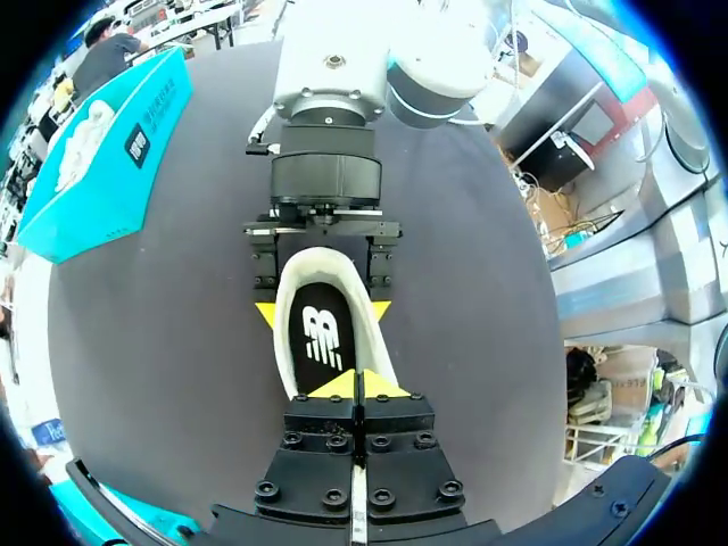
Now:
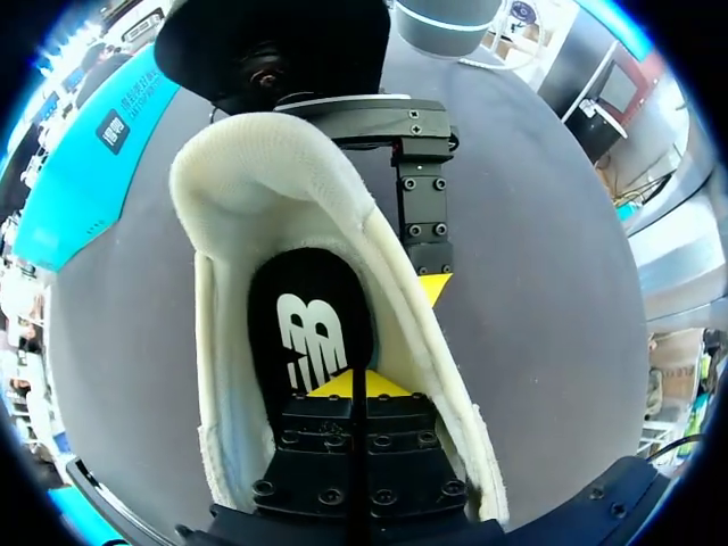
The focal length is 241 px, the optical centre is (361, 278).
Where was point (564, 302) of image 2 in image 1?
[474, 316]
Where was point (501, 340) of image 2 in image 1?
[424, 337]
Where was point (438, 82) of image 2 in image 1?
[410, 144]
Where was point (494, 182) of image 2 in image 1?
[432, 234]
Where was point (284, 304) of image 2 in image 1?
[307, 310]
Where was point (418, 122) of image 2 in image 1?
[383, 229]
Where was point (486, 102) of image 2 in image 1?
[443, 162]
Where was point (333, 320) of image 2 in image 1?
[331, 319]
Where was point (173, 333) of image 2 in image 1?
[209, 326]
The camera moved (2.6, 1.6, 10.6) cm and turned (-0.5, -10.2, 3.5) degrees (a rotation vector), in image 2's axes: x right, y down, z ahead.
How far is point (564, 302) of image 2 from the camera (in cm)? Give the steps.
Same point in image 1: (474, 316)
Lens distortion: too large to triangulate
Depth by eye ≈ 15.0 cm
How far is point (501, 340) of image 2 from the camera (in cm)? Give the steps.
Same point in image 1: (424, 337)
Lens distortion: too large to triangulate
Depth by eye ≈ 14.3 cm
